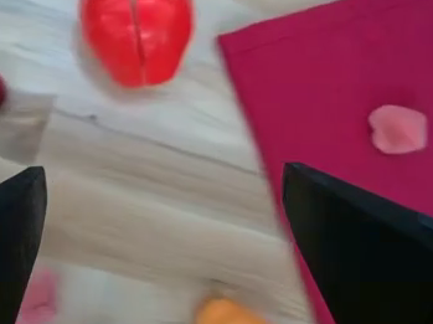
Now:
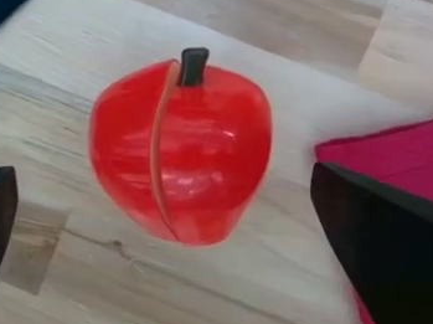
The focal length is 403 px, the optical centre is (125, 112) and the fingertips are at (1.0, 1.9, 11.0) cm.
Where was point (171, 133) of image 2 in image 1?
[138, 2]
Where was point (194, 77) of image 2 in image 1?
out of view
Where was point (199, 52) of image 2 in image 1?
out of view
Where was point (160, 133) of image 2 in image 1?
[132, 1]
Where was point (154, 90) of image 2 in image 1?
out of view
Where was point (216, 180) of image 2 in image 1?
[168, 33]
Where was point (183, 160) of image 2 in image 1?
[146, 20]
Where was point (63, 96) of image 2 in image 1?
[46, 11]
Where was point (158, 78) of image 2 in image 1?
out of view
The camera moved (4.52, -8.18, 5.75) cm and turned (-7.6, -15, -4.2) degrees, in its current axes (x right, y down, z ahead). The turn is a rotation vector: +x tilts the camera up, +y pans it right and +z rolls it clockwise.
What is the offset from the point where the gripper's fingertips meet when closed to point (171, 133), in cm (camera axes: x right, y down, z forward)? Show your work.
In image 1: (138, 2)
Lens distortion: small
With the camera's turn undone = (138, 2) rotated by (7.6, 15, 4.2) degrees = (262, -60)
Parallax in y = -60 - 133 = -193 px
Pixels from centre = -60 - 112 = -172 px
Depth = (focal length · move down - pixels from centre · move ahead) / parallax = (403 · (-8.18) - (-172) · 5.75) / (-193) = (-3296.54 - (-989)) / (-193) = -2307.54 / (-193) = 12.0 cm
Right of the camera = (x - centre x) · depth / focal length = (171 - 125) · 12.0 / 403 = 1.4 cm
Down from the camera = (y - centre y) · depth / focal length = (133 - 112) · 12.0 / 403 = 0.6 cm
From the fingertips = (right, down, depth) - fingertips = (1.4, 0.6, 12.0) - (1.0, 1.9, 11.0) = (0.4, -1.3, 1.0) cm
Between the fingers? maybe
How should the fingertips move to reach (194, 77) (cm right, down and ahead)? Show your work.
In image 1: out of view, so can't triangulate
Estimated depth ≈ 12.0 cm
Right of the camera = (x - centre x) · depth / focal length = (194 - 125) · 12.0 / 403 = 2.1 cm
Down from the camera = (y - centre y) · depth / focal length = (77 - 112) · 12.0 / 403 = -1.0 cm
From the fingertips = (right, down, depth) - fingertips = (2.1, -1.0, 12.0) - (1.0, 1.9, 11.0) = (1.1, -2.9, 1.0) cm
Between the fingers? no
